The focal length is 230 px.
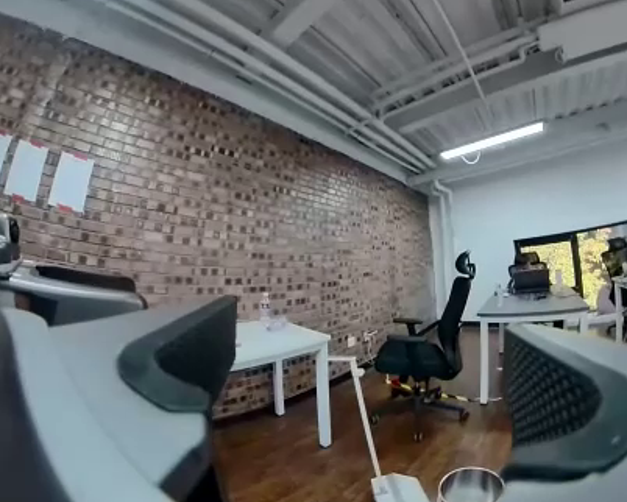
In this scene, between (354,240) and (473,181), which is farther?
(473,181)

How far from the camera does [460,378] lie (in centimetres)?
196.6

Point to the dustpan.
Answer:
(401,493)

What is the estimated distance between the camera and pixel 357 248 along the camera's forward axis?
253.1 cm

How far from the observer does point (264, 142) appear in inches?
71.79

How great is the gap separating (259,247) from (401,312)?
2.152 metres

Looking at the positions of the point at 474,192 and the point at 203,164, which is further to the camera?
the point at 474,192

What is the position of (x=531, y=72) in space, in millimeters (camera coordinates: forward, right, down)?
(1104, 1880, -1483)

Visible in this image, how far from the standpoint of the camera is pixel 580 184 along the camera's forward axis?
1.921 m

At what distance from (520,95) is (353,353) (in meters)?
3.437

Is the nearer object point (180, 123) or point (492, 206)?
point (180, 123)

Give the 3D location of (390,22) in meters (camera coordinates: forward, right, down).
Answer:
(1.189, 0.521, -1.723)

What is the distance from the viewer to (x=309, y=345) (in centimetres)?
133.1

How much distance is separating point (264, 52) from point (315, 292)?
194.2cm

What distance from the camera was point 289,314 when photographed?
1.967 m

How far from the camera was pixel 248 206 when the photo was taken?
175.2 centimetres

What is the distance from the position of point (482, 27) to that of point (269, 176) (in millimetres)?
2181

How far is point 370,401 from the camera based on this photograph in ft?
6.174
